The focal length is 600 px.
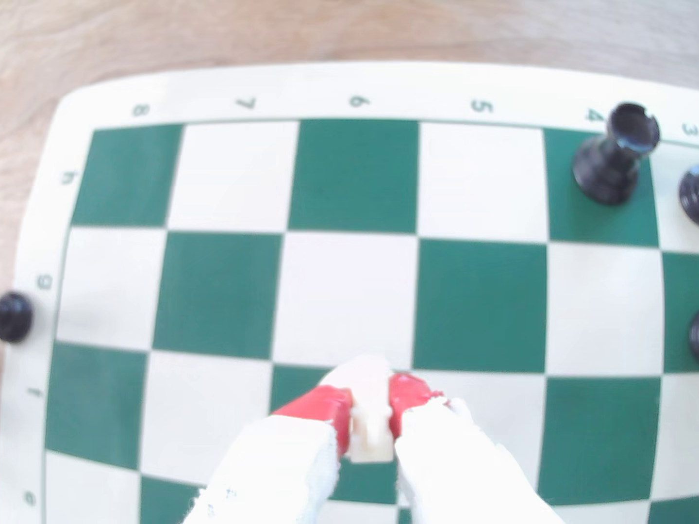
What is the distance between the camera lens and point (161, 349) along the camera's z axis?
0.165m

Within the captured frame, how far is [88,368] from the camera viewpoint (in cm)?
16.6

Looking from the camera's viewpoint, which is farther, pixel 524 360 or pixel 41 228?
pixel 41 228

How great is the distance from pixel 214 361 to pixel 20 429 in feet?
0.248

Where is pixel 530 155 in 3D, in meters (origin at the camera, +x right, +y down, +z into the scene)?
(0.054, -0.032, 0.169)

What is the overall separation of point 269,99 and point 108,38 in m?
0.079

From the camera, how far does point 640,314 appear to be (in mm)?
152

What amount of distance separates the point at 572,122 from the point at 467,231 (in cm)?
5.1

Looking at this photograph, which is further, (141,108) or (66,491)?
(141,108)

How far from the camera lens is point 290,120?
0.591 ft

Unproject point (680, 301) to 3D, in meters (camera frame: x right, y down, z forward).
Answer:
(0.099, 0.011, 0.152)

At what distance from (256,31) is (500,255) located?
112 mm

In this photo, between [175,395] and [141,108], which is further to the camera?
[141,108]

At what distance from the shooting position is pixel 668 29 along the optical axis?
178 mm

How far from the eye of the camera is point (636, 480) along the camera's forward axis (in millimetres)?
140

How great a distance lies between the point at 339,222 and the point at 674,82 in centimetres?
13.0

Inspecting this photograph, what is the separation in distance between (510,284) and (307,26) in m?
0.109

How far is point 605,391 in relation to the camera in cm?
14.8

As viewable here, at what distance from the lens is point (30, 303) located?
17.4 cm

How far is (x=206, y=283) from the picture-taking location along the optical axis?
169 millimetres

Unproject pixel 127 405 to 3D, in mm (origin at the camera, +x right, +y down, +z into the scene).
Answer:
(-65, 42, 162)
